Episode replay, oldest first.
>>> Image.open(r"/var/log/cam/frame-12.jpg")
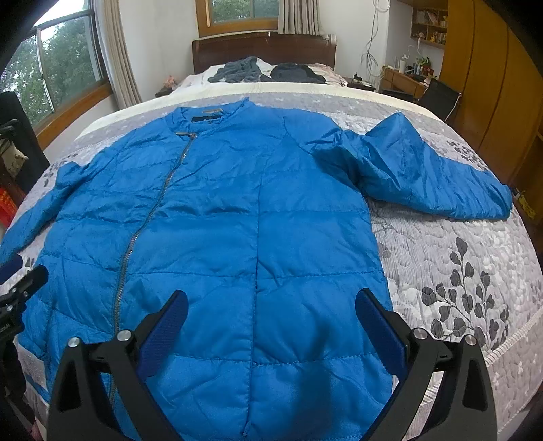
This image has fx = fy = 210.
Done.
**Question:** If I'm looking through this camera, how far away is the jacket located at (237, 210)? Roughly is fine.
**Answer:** 0.19 metres

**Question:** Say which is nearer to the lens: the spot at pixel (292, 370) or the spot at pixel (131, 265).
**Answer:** the spot at pixel (292, 370)

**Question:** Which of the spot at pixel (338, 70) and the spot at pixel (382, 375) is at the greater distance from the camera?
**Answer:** the spot at pixel (338, 70)

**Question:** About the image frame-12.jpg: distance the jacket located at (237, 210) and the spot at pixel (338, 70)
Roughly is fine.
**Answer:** 2.96 metres

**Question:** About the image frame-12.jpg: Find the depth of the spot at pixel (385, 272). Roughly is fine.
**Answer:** 0.18 metres

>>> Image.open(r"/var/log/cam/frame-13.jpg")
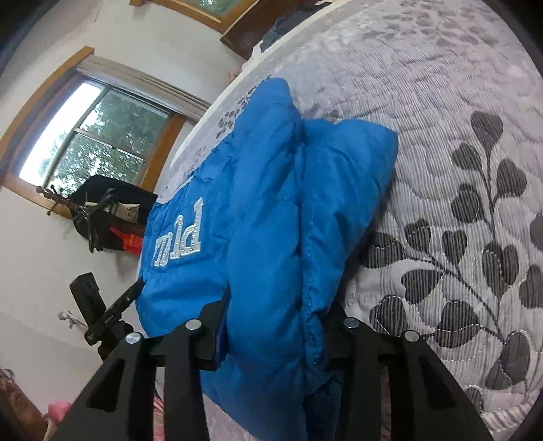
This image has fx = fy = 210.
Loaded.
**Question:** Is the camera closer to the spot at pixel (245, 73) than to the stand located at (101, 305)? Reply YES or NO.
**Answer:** NO

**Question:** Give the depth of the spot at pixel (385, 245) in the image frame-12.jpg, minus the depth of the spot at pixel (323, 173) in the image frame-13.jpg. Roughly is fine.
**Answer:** 0.09 metres

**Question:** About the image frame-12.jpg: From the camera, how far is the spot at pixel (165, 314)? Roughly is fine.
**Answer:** 0.08 metres

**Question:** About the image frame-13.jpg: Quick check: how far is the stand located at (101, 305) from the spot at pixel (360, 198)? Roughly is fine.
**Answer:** 0.43 metres

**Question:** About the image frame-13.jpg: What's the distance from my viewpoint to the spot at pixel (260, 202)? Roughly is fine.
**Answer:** 0.10 metres

